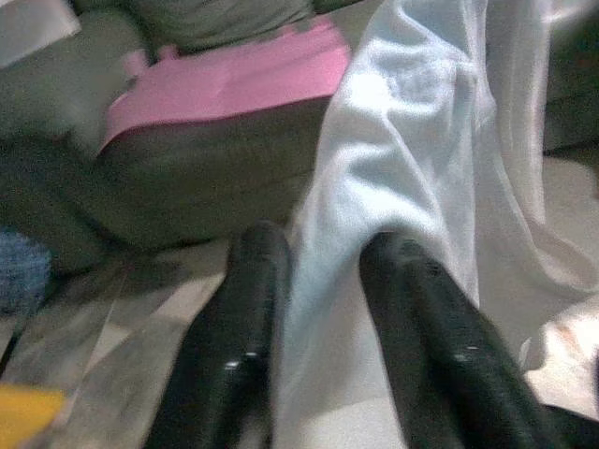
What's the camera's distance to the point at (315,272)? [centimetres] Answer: 9.0 centimetres
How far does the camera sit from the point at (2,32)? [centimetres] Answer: 82.6 centimetres
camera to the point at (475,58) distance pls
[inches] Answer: 5.0 inches
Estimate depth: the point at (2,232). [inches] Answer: 21.4 inches
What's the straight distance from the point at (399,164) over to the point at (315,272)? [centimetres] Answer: 3.7 centimetres
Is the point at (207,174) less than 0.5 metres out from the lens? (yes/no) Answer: No
